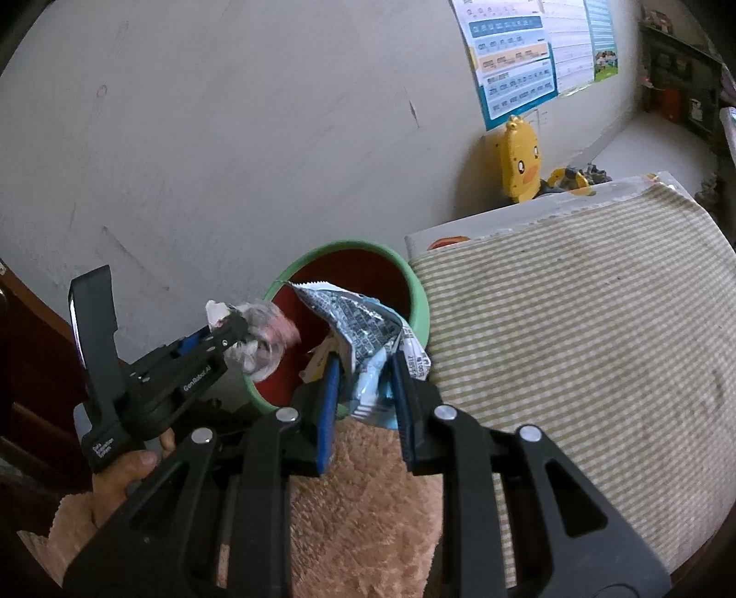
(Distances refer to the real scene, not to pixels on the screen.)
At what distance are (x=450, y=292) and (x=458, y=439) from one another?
25.6 cm

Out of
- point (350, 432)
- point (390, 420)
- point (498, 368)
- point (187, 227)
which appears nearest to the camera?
point (390, 420)

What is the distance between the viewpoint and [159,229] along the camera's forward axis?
0.39 metres

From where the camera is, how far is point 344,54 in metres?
0.35

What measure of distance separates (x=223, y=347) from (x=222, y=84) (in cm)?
38.2

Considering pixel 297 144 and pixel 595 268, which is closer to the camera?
pixel 595 268

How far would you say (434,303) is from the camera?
30.9cm

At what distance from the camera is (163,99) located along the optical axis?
0.27 metres

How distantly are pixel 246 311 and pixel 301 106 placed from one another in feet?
1.13

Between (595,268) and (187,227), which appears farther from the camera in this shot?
(187,227)

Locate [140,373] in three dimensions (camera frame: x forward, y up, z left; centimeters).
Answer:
(15.9, -6.6, 17.4)

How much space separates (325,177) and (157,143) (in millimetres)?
306

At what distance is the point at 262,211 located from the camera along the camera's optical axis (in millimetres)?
467

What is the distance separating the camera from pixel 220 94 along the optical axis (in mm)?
308

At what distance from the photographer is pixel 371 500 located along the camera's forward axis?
147 millimetres

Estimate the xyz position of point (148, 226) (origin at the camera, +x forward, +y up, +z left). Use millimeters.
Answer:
(370, 106, 372)

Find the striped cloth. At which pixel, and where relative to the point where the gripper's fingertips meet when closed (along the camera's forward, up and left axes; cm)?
[575,331], offset (9.3, -0.6, -20.6)

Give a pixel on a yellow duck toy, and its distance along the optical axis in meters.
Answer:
[520, 158], 0.563 meters

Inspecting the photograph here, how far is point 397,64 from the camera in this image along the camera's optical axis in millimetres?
393
